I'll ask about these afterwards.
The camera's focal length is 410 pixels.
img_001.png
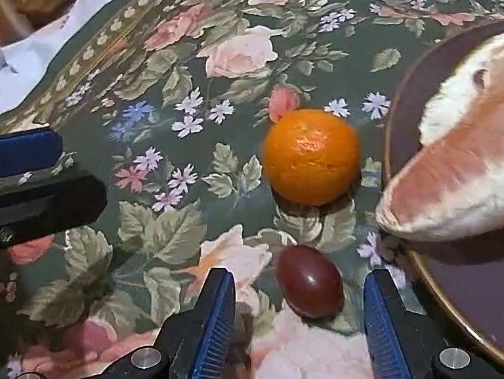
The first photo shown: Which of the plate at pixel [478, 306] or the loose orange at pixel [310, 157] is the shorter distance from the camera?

the plate

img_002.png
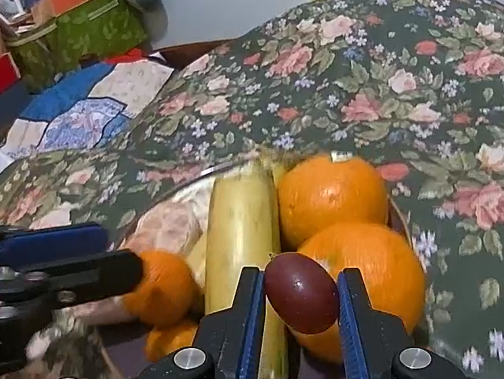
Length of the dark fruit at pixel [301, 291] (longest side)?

27 millimeters

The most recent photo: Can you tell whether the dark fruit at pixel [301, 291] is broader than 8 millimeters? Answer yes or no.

yes

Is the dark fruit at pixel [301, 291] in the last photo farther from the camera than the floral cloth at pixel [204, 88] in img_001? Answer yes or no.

no

